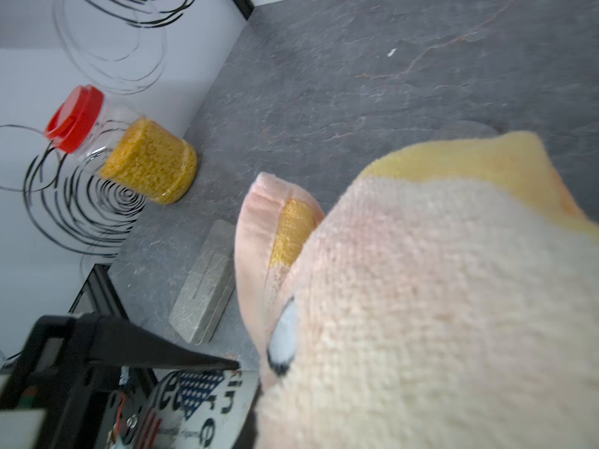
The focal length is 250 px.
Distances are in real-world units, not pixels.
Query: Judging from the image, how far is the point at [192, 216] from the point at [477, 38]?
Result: around 492 millimeters
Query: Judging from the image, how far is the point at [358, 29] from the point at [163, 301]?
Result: around 545 millimeters
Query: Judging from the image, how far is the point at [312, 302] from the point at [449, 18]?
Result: around 418 millimeters
